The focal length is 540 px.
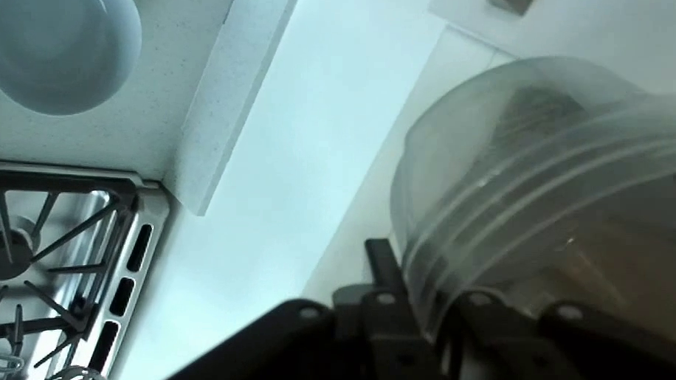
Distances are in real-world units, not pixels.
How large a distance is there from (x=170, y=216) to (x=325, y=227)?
1.050ft

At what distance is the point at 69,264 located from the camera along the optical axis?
32.50 inches

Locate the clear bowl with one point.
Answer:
[488,164]

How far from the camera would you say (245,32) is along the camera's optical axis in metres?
0.79

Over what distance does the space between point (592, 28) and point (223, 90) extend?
640mm

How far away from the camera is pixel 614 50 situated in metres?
0.23

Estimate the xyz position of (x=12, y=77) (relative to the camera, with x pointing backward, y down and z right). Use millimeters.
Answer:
(-591, -126, -365)

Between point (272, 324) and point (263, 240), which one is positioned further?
point (263, 240)

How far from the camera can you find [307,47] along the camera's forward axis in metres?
0.74

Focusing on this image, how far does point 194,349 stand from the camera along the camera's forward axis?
86.2 cm

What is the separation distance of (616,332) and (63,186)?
0.73 m

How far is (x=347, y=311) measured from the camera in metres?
0.13

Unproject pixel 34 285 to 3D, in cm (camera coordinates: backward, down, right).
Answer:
(-79.1, 14.5, -46.4)

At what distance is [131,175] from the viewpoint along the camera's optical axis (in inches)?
32.50

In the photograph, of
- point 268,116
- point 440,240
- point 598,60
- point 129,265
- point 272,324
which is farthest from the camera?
point 129,265

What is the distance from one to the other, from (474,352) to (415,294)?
42 millimetres

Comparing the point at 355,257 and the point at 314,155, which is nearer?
the point at 355,257

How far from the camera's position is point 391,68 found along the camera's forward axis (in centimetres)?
66.3
